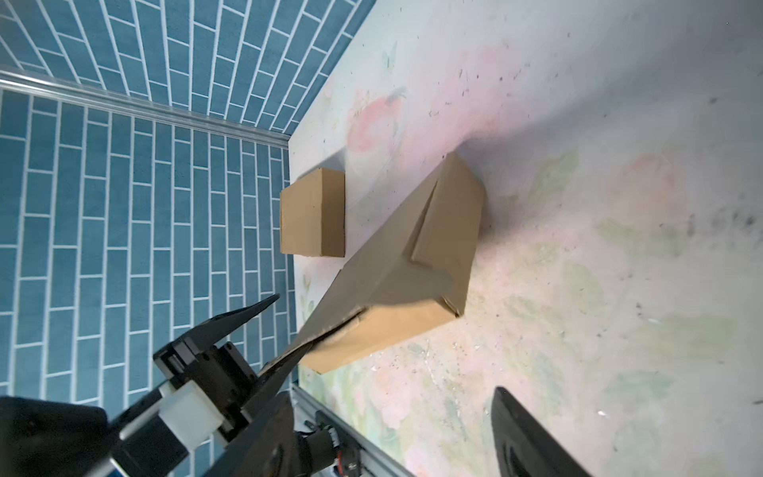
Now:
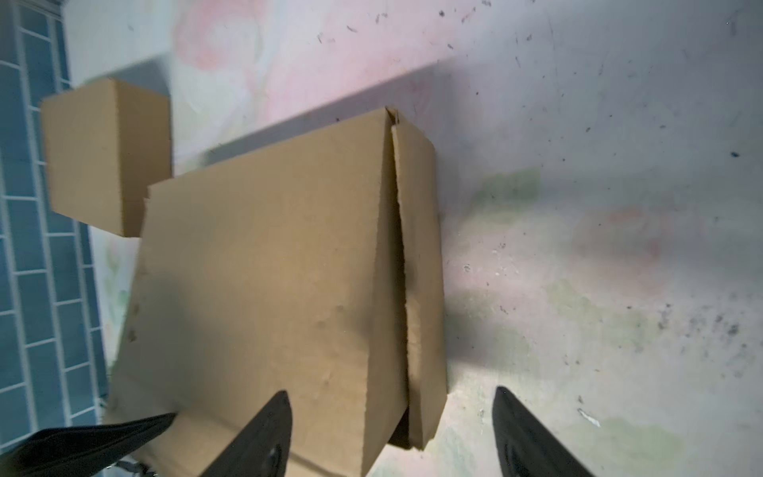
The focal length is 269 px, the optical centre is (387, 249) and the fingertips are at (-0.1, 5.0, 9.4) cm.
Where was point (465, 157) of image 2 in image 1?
[526, 155]
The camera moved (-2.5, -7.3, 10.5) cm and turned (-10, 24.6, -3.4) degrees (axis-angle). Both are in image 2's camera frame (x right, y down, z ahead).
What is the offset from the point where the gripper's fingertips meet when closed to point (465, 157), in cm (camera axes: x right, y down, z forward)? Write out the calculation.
Match in image 1: (526, 155)
Lens distortion: small
With the camera's turn undone = (526, 155) rotated by (10, -24.6, 3.4) degrees = (411, 118)
Disparity in x = 411 - 465 = -54 px
Pixels from centre = 411 - 387 = 24 px
Depth = (focal length · move right - pixels from centre · move ahead) / disparity = (269 · (-2.5) - 24 · 10.5) / (-54) = (-672.5 - 252) / (-54) = -924.5 / (-54) = 17.1 cm
Right of the camera ≈ 4.9 cm
Down from the camera ≈ -5.5 cm
Offset = (right, down, depth) - fingertips = (4.9, -5.5, 17.1) - (-0.1, 5.0, 9.4) = (5.0, -10.5, 7.7) cm
If I closed now, would that point be between the fingertips? no
